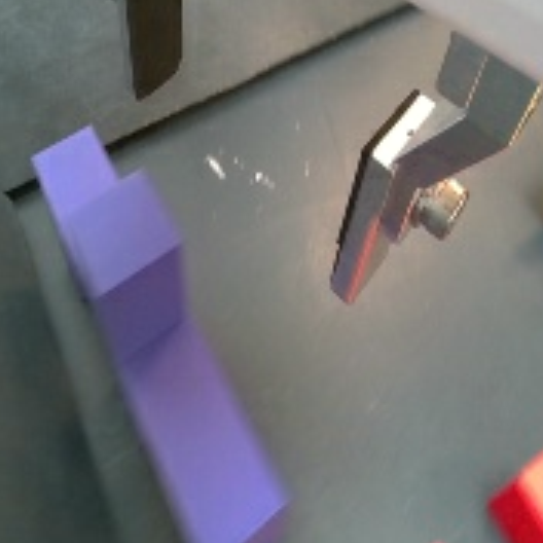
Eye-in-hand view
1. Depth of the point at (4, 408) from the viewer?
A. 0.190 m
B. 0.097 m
A
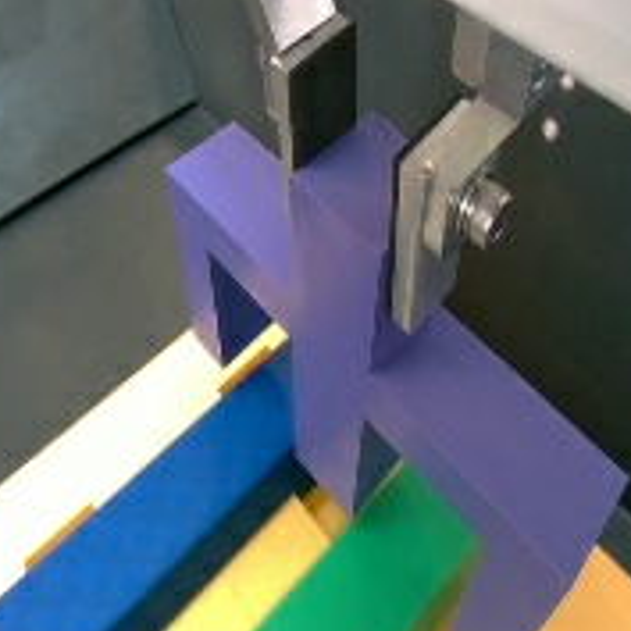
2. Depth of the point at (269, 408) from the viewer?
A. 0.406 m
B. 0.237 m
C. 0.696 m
B
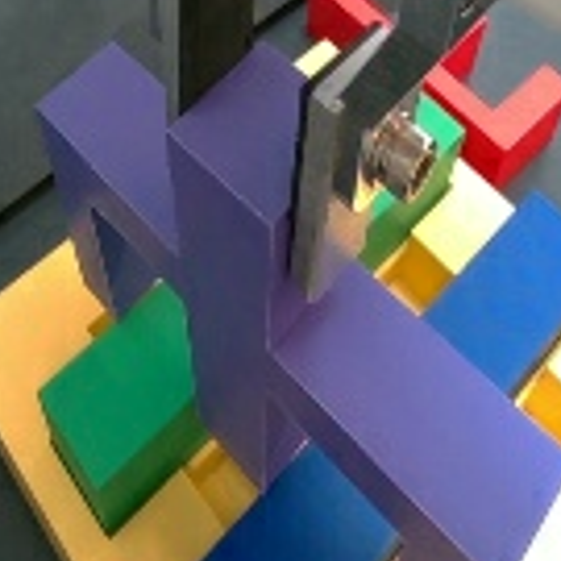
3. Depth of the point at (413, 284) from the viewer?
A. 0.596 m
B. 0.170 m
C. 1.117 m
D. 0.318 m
D
